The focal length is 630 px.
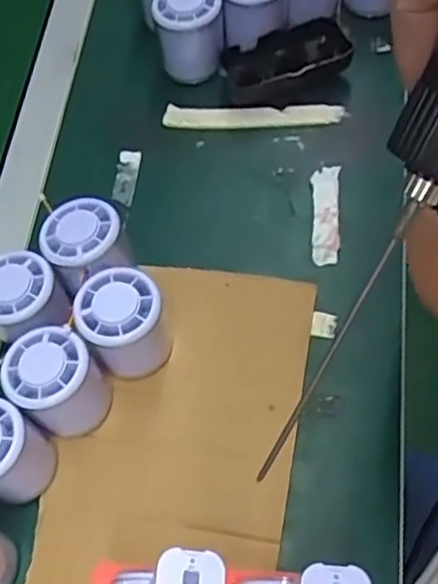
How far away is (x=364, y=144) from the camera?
55.3cm

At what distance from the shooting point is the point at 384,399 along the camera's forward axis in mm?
427

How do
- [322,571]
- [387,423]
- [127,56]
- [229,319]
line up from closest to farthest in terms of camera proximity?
1. [322,571]
2. [387,423]
3. [229,319]
4. [127,56]

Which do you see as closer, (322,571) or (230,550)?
(322,571)

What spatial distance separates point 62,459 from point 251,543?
5.58 inches

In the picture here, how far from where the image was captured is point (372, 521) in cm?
39.1

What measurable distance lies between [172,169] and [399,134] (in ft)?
1.228

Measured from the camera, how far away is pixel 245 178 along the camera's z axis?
0.549 meters

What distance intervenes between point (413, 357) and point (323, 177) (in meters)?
0.160

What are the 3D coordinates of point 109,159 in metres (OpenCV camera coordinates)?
(-0.091, -0.105, 0.552)

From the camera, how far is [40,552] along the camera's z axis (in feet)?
1.264

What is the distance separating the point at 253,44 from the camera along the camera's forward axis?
0.579 m

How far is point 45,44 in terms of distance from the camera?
2.143 feet

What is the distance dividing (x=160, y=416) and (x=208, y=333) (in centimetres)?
7.3

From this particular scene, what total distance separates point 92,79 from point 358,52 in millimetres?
223

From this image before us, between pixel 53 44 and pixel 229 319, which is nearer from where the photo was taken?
pixel 229 319

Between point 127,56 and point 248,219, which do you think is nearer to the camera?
point 248,219

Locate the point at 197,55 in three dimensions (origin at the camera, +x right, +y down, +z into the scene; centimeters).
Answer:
(-1.9, -18.8, 56.8)

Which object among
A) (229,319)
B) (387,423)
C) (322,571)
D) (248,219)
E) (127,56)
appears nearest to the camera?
(322,571)

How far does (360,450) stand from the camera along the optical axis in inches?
16.41

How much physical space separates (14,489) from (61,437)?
0.155 ft

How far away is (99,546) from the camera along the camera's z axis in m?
0.388

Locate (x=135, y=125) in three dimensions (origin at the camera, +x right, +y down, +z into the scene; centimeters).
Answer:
(-7.0, -13.2, 55.8)
